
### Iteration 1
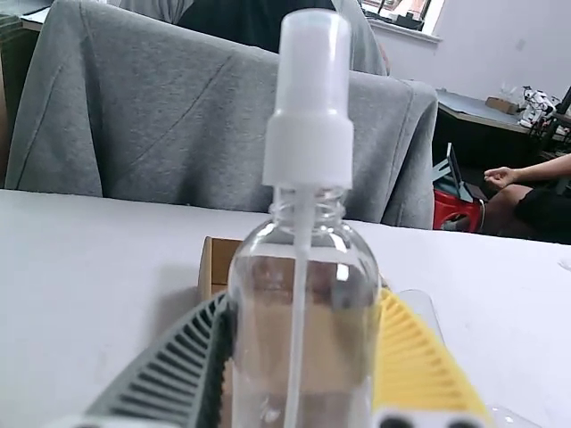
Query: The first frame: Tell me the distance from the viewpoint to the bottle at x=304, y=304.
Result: 0.095 m

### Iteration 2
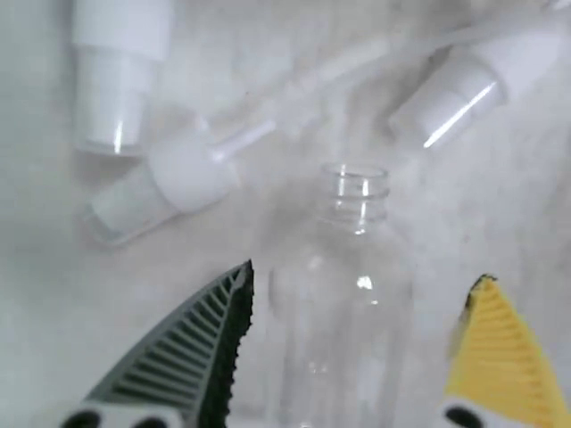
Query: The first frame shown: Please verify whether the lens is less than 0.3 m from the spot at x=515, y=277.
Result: no
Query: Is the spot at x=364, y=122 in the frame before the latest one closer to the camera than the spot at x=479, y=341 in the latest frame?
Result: no

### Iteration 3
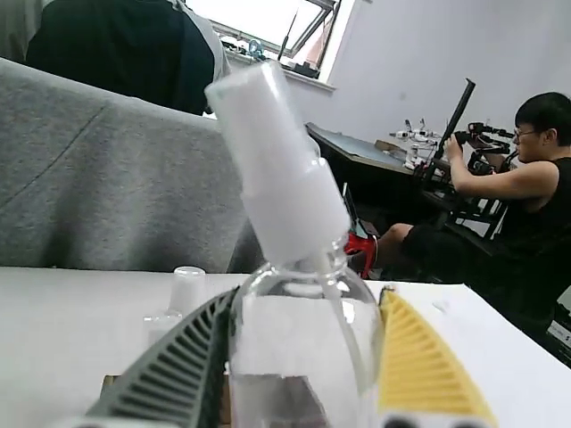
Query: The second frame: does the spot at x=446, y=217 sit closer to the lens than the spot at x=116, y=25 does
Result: no
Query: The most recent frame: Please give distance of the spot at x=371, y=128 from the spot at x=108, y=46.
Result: 2.326 m
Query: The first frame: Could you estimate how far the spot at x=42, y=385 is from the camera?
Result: 0.248 m
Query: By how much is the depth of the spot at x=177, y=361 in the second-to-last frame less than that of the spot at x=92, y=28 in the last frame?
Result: 0.491 m
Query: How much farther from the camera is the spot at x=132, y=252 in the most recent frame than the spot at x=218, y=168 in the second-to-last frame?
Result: 0.345 m
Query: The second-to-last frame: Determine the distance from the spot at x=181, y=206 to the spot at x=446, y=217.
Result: 0.088 m
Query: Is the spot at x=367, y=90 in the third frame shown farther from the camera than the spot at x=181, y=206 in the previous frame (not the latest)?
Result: yes
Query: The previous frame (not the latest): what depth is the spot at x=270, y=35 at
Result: 0.120 m
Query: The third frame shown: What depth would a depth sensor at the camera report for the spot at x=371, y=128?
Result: 2.737 m
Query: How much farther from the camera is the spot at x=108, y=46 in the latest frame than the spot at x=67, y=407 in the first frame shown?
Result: 0.354 m
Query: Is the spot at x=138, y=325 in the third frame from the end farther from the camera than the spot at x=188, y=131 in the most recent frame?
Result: no
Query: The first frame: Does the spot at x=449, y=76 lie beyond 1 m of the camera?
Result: yes
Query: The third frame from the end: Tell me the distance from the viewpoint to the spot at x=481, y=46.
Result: 2.218 m
